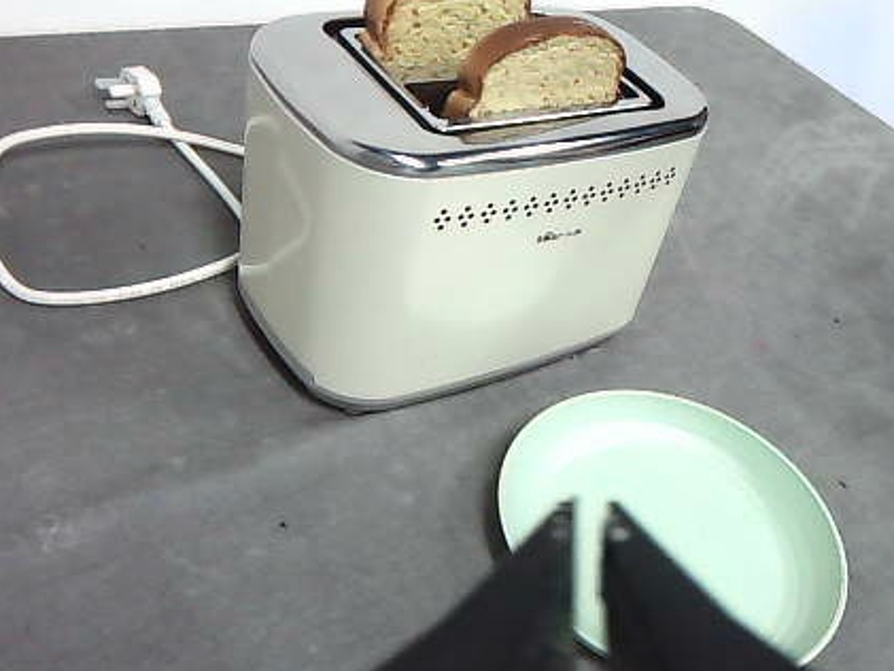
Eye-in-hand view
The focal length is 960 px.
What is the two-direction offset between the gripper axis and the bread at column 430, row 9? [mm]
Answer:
85 to the left, 56 up
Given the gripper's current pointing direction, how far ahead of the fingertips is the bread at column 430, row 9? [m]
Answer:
0.430
